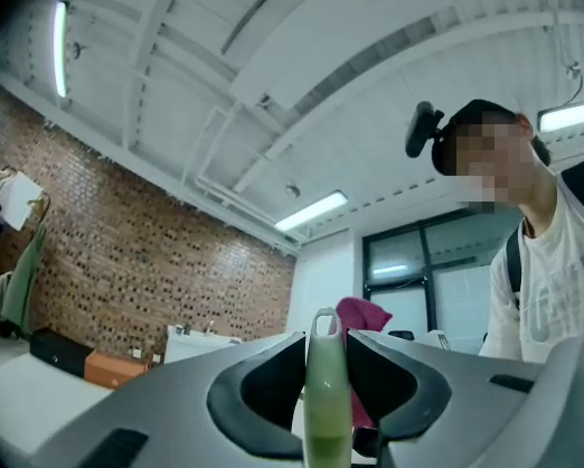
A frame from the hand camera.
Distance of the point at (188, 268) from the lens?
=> 84.3 in
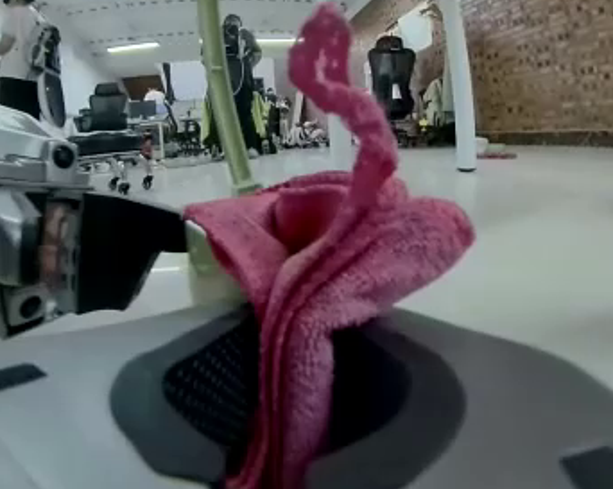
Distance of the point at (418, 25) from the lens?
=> 78.9 in
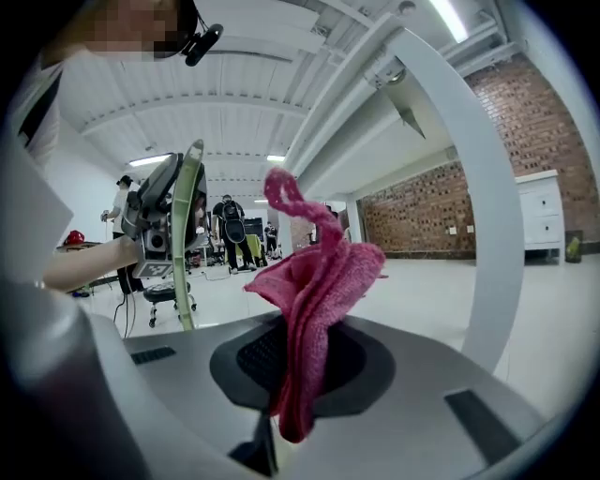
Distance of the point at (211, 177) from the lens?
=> 154.6 in
